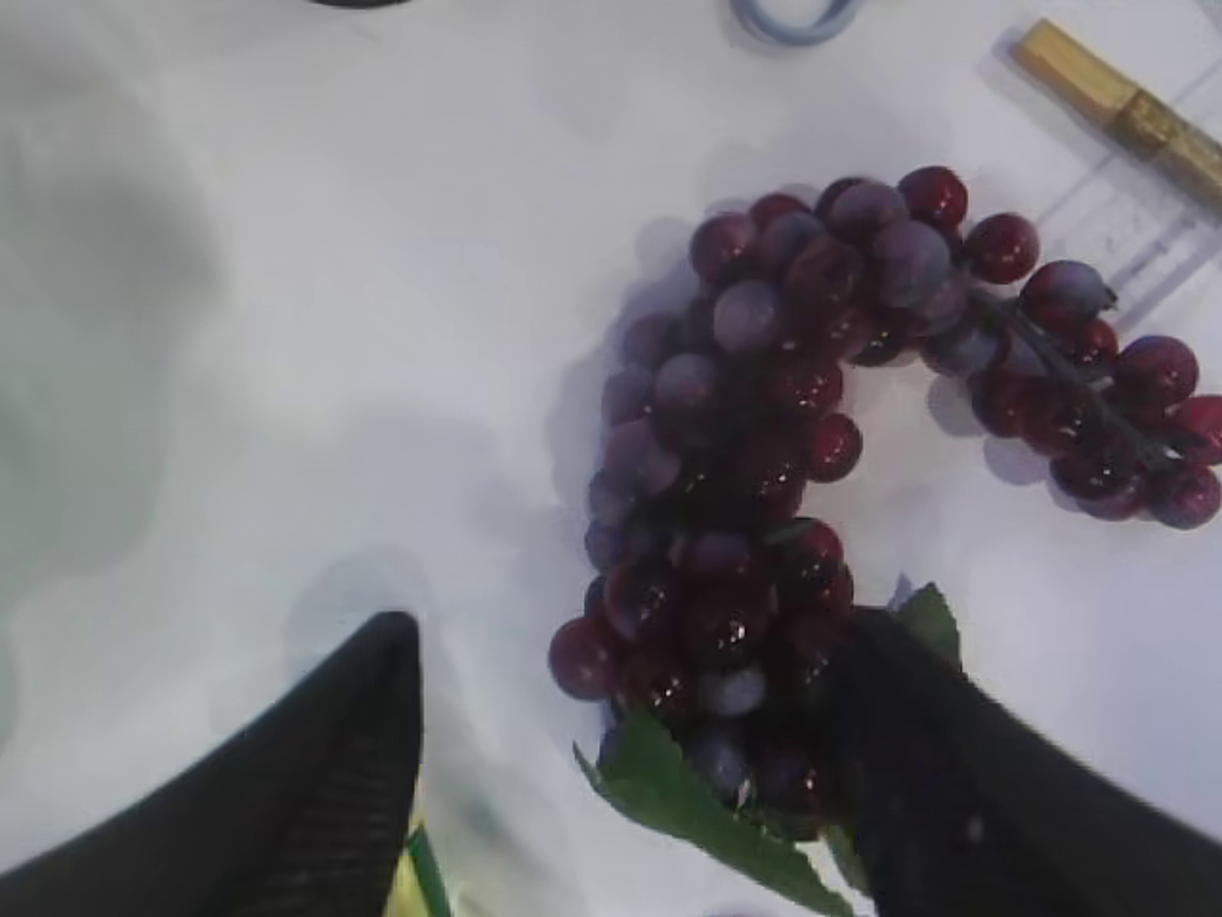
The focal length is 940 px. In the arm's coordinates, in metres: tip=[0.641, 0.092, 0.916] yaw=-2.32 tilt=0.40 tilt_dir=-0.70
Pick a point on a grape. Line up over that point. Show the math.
Grape: at (1003, 243)
Where the gripper would land: (634, 599)
Gap right in the image ≈ 0.093 m
Gap up in the image ≈ 0.086 m
Image right, in the arm's axes = (cos(yaw), sin(yaw)) = (cos(-2.32), sin(-2.32)) = (-0.681, -0.732)
Image up, in the arm's axes = (-sin(yaw), cos(yaw)) = (0.732, -0.681)
Move = gap right × image right + gap up × image up = 0.093 × (-0.681, -0.732) + 0.086 × (0.732, -0.681) = (0.000, -0.127) m
Target = tip + move = (0.641, 0.092) + (0.000, -0.127) = (0.641, -0.035) m
Length of the move = √(0.000² + (-0.127)²) = 0.127 m
Already lined up (within 0.02 m)? 0.127 ≥ 0.02, so no
